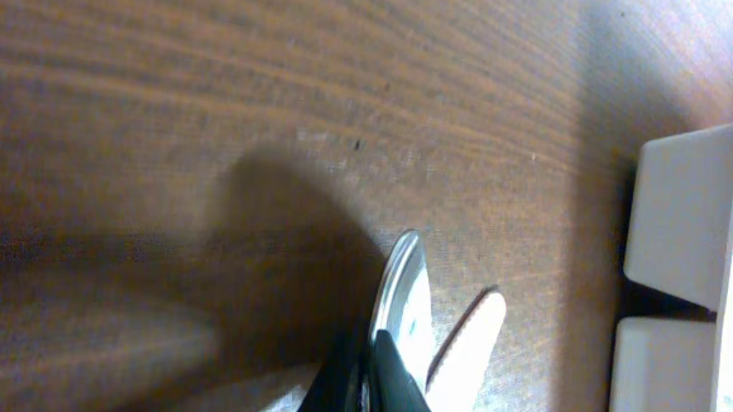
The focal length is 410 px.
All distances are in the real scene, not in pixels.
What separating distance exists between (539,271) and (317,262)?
0.370 ft

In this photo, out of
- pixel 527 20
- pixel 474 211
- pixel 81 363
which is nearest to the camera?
pixel 81 363

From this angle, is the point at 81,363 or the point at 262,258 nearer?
the point at 81,363

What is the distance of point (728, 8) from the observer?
1.494ft

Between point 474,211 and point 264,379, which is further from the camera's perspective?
point 474,211

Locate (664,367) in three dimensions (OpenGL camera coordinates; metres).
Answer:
(0.151, -0.082, -0.205)

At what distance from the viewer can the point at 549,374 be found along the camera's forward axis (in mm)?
180

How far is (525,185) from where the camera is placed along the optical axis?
16.1 centimetres

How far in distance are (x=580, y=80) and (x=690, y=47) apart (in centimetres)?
23.8

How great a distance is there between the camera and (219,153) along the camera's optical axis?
0.080 metres

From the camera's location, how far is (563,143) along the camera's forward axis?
0.182 metres

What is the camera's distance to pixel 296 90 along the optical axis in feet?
0.301

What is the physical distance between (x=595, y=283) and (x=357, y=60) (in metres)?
0.182

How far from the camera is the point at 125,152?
0.229 ft

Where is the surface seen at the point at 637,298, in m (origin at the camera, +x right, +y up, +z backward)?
(0.174, -0.060, -0.261)

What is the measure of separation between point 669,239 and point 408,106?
0.182 meters

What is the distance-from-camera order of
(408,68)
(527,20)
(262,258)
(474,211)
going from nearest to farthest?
(262,258) < (408,68) < (474,211) < (527,20)

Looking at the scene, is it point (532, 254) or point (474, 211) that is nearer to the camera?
point (474, 211)

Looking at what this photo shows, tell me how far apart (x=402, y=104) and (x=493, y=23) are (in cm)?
5.8

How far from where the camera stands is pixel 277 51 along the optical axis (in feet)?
0.289

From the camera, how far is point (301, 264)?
0.307 ft

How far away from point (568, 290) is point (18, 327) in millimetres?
197

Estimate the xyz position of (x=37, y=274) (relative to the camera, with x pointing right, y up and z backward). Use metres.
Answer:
(-0.050, -0.011, -0.062)
